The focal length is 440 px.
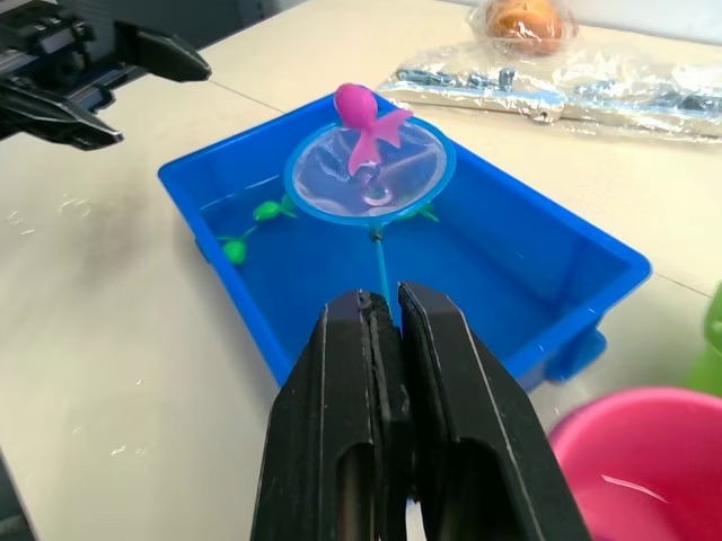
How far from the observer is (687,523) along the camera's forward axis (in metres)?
0.198

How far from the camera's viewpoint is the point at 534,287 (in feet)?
0.951

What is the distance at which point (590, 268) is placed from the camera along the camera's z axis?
24.8cm

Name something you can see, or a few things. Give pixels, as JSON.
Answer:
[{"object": "net", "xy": [370, 174]}]

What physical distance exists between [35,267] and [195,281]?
0.172 m

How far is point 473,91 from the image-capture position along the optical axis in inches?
18.95

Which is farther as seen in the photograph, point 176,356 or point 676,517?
point 176,356

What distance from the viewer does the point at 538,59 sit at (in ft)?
1.654

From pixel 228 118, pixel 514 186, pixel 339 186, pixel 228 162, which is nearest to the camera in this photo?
pixel 339 186

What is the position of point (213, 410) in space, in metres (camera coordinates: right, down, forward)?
(-0.094, 0.093, 0.282)

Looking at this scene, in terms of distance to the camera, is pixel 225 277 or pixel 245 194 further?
pixel 245 194

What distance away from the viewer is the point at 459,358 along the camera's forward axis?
0.065m

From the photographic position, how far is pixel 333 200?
0.181m

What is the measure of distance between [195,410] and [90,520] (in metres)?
0.078

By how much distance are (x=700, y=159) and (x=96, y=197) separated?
58.3cm

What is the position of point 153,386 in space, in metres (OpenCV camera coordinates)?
(-0.141, 0.082, 0.299)

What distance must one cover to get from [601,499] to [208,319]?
27.0 centimetres

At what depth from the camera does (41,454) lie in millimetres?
278
